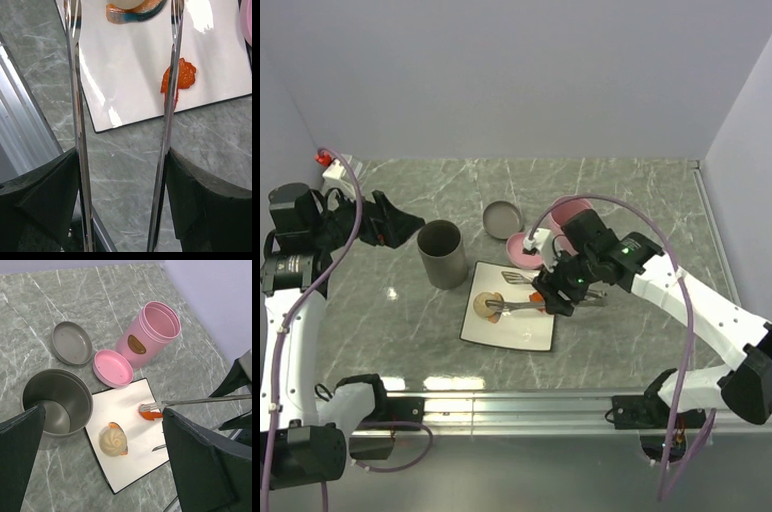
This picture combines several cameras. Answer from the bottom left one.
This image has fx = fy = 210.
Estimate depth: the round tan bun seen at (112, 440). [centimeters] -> It's 42 cm away.
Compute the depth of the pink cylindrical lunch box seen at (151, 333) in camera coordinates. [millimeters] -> 464 mm, roughly.
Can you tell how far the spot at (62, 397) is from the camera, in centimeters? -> I'd say 40 cm.
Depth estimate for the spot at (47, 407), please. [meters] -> 0.43 m from the camera.
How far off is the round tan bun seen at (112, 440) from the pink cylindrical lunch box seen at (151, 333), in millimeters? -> Roughly 247 mm in a straight line.
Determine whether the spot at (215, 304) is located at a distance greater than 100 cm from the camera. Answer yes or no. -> No.
